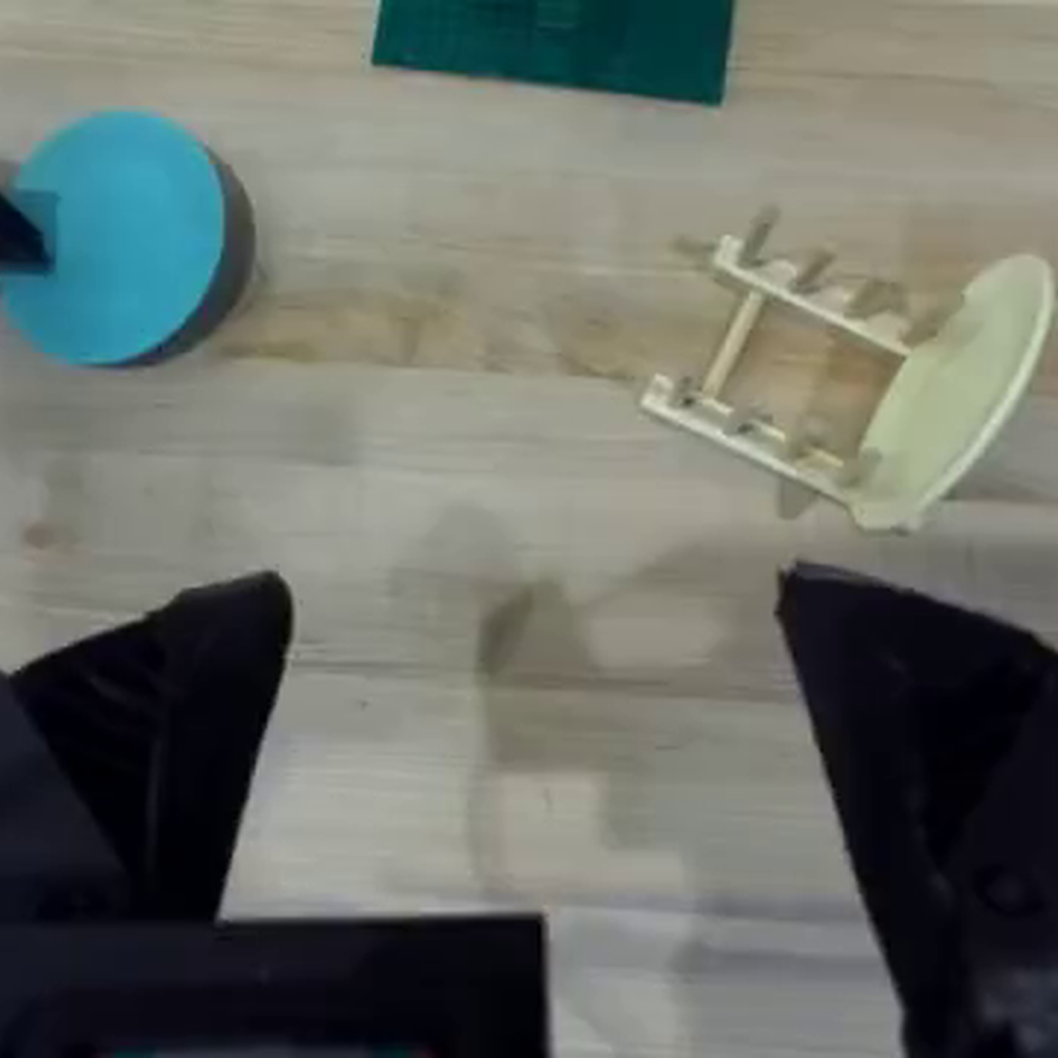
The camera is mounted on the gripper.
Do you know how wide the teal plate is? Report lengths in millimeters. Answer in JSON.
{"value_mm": 84}
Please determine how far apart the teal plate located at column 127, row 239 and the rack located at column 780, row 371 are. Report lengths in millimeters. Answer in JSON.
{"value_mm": 289}
